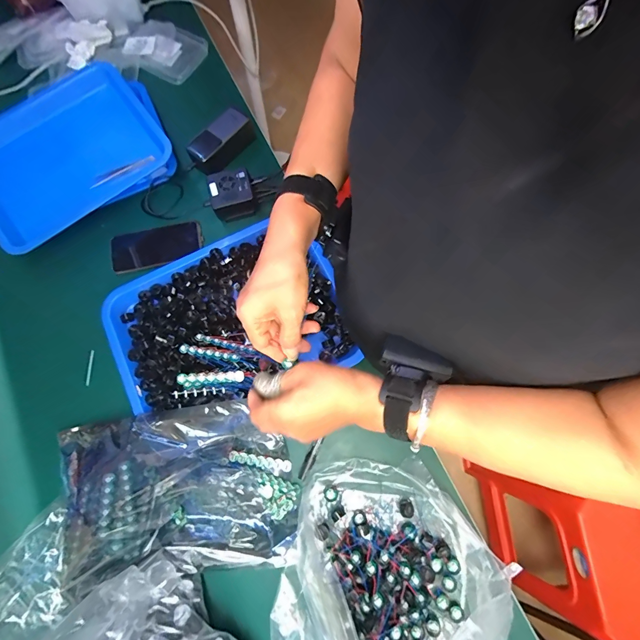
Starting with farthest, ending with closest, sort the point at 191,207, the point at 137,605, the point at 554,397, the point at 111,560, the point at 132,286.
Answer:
the point at 191,207, the point at 132,286, the point at 111,560, the point at 137,605, the point at 554,397

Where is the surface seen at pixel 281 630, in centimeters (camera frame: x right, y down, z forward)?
(-5.2, 42.1, 45.6)

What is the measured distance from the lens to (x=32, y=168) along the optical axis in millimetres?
608

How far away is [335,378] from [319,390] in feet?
0.061

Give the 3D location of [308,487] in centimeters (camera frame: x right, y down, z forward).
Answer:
(-1.8, 25.0, 50.4)

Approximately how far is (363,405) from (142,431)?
37.7 cm

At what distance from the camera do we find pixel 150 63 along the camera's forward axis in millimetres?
699

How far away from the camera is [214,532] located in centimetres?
49.0

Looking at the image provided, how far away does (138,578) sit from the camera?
0.431 metres

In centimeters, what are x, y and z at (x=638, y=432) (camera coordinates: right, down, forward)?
(19.4, 6.9, 20.5)

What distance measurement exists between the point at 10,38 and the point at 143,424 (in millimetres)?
793

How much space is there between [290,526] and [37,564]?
36.8cm

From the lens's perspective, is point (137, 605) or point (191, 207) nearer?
point (137, 605)

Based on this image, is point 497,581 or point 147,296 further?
point 147,296

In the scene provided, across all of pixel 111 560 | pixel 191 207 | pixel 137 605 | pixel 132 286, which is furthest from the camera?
pixel 191 207

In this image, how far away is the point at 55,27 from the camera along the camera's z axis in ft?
2.178

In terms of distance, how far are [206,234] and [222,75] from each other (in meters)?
0.390

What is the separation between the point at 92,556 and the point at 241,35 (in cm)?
113.3

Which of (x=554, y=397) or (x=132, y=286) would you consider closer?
(x=554, y=397)

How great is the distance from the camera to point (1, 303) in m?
0.674

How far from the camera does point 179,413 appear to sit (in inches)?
19.85

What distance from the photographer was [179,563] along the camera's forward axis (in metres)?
0.449

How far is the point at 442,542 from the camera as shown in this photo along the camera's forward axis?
491mm
